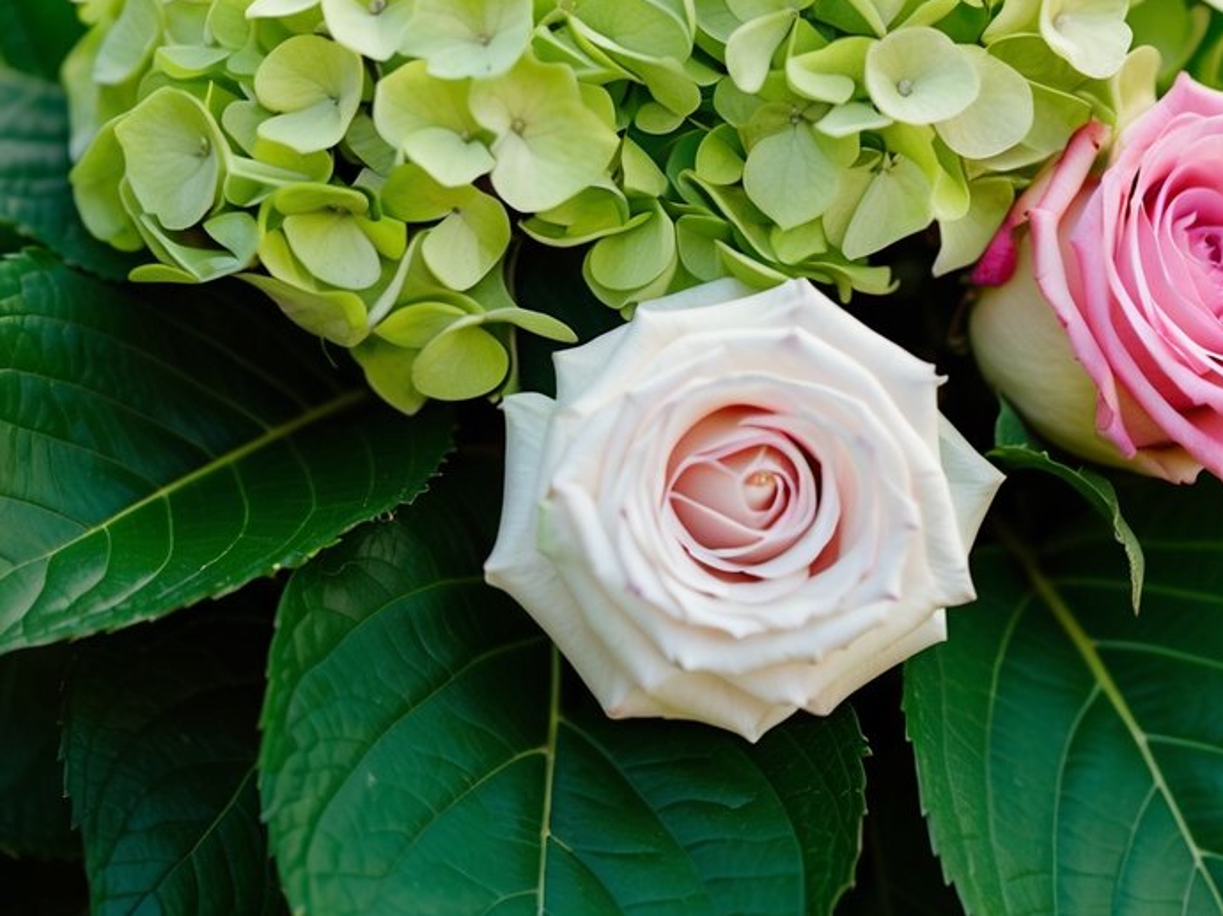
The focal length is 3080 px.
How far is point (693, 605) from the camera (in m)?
0.382
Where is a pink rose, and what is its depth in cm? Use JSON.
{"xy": [1186, 293], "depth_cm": 40.8}
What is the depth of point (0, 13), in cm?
47.1
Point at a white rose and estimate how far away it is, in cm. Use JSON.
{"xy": [740, 505], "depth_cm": 39.1}
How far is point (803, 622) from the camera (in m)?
0.383
